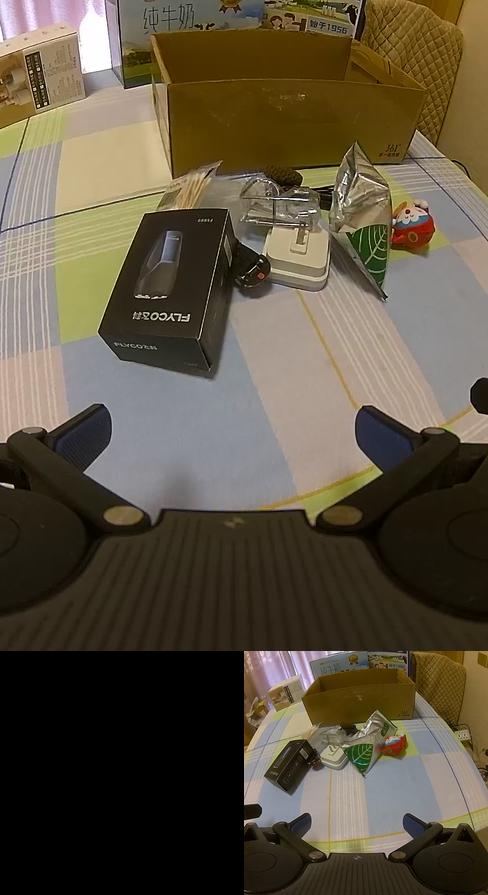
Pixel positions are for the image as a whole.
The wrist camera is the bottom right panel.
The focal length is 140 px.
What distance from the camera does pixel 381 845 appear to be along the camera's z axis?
0.23 meters

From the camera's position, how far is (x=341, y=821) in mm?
257

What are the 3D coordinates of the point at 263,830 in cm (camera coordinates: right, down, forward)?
(-6.6, 3.7, 6.8)

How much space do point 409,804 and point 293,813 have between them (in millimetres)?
248

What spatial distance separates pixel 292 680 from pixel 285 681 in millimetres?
61

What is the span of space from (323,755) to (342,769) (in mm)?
57

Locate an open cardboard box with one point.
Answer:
[359,698]

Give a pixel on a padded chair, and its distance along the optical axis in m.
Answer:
(440, 682), 0.652 m

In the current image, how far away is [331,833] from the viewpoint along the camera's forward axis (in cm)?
24.5

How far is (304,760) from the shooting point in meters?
0.32

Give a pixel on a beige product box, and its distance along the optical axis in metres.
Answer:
[286,695], 0.542 metres

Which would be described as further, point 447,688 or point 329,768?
point 447,688

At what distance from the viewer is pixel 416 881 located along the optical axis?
38 mm

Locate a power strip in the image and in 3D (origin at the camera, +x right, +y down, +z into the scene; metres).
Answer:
(463, 735), at (0.625, -0.246, 0.716)

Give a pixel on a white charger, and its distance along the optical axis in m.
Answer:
(333, 756), 0.319 m

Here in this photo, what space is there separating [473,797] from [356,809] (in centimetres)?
27.3

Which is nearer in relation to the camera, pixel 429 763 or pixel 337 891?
pixel 337 891

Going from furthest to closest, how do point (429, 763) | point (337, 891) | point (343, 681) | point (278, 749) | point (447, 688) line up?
point (447, 688) > point (343, 681) > point (278, 749) > point (429, 763) > point (337, 891)

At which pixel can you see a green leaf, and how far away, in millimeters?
(367, 748), 310 millimeters

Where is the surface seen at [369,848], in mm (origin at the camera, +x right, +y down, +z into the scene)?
(8, 133, 224)

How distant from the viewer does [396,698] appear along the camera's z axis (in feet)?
1.19

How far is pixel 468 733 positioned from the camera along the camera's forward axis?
0.70 m

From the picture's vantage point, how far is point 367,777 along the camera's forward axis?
311 mm
